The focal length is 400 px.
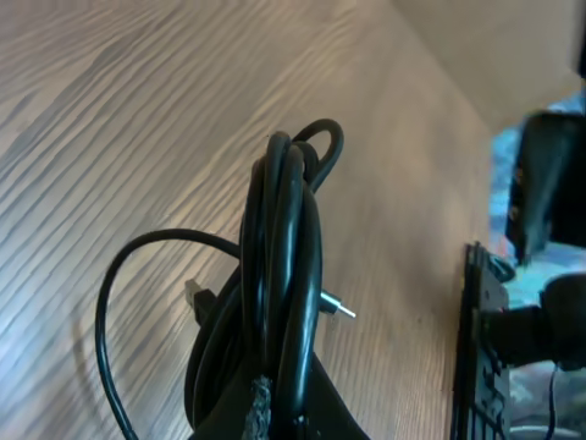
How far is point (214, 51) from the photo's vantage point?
0.395 meters

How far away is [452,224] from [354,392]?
335 mm

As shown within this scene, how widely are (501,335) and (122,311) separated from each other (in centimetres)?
40.4

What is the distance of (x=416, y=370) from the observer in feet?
1.368

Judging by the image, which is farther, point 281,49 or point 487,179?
point 487,179

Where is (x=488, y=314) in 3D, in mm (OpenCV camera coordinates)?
(242, 117, 490)

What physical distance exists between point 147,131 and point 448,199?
0.466 metres

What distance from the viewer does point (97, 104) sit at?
0.292m

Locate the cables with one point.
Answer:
(287, 256)

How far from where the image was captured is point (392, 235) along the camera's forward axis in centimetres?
47.8

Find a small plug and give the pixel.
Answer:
(338,307)

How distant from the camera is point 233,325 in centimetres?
9.2

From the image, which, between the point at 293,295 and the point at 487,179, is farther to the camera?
the point at 487,179

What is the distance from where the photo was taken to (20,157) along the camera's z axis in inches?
9.67

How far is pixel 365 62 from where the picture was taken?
602 millimetres

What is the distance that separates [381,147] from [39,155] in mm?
407

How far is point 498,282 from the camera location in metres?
0.568

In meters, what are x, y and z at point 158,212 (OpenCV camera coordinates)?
(-0.100, -0.006, 0.293)

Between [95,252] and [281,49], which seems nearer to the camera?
[95,252]
